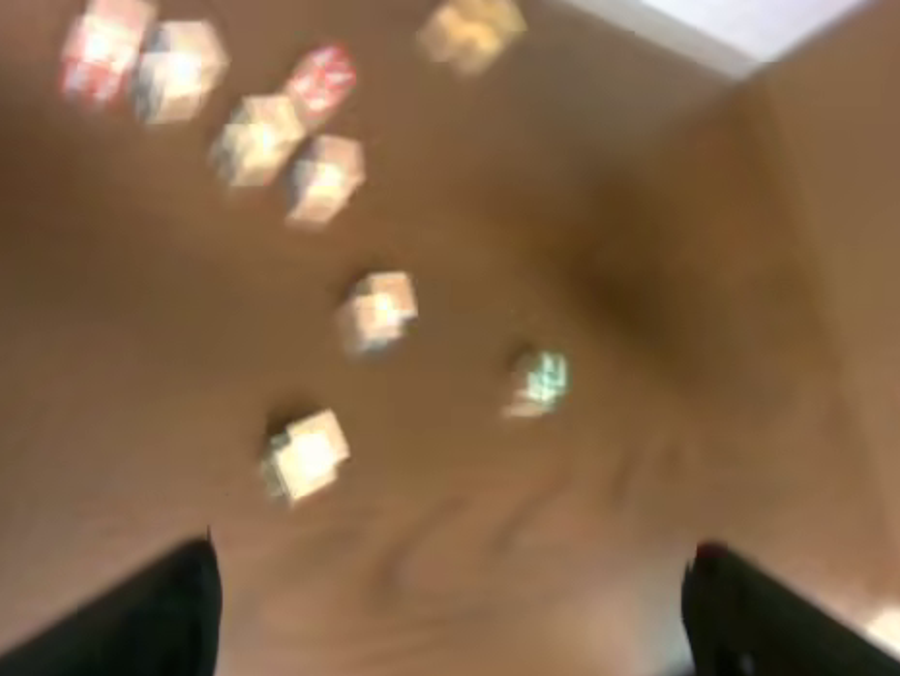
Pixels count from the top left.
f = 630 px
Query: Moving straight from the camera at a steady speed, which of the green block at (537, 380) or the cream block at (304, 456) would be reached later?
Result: the green block
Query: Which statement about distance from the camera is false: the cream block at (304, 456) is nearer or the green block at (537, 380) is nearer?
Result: the green block is nearer
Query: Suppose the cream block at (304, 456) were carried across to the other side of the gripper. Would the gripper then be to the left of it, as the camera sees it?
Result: yes
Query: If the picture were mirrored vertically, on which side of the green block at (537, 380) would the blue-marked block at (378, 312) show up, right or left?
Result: left
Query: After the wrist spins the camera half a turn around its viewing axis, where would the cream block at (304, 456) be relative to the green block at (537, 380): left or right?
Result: right
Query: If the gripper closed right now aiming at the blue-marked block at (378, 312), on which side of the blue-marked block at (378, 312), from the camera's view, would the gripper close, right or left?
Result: right
